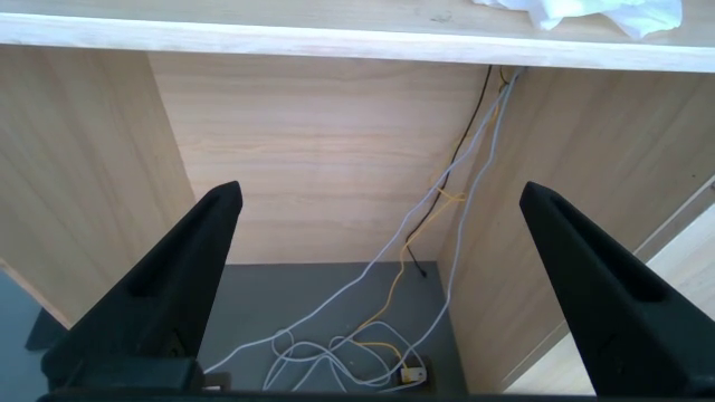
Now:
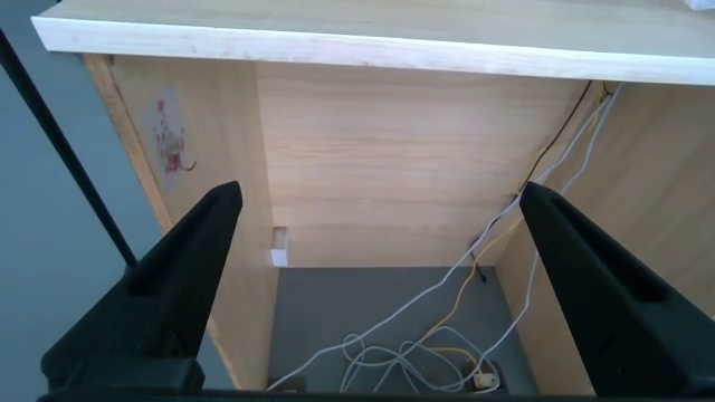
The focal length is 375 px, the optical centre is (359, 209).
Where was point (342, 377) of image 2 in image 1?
[267, 373]
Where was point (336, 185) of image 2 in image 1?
[257, 180]
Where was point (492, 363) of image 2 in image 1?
[420, 357]
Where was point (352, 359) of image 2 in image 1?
[279, 354]
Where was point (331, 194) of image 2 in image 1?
[253, 189]
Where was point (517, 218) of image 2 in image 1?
[449, 212]
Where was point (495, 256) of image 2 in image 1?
[435, 251]
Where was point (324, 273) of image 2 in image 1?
[263, 268]
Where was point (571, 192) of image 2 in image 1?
[483, 183]
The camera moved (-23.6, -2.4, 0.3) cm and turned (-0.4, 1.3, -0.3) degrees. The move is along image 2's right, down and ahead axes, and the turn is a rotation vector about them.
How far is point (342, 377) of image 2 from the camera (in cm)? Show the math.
In image 1: (267, 373)
Lens distortion: small
Corrected for the turn = (267, 373) rotated by (0.4, -1.3, 0.3) degrees = (257, 370)
Parallax in x = 257 - 342 = -85 px
Pixels from centre = 257 - 359 = -102 px
Depth = (focal length × move right - pixels from centre × move ahead) / parallax = (375 × (-23.6) - (-102) × 0.3) / (-85) = (-8850 - (-30.6)) / (-85) = -8819.4 / (-85) = 103.8 cm
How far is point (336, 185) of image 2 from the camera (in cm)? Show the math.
In image 1: (257, 180)
Lens distortion: small
Corrected for the turn = (257, 180) rotated by (0.4, -1.3, 0.3) degrees = (248, 177)
Parallax in x = 248 - 336 = -88 px
Pixels from centre = 248 - 359 = -111 px
Depth = (focal length × move right - pixels from centre × move ahead) / parallax = (375 × (-23.6) - (-111) × 0.3) / (-88) = (-8850 - (-33.3)) / (-88) = -8816.7 / (-88) = 100.2 cm
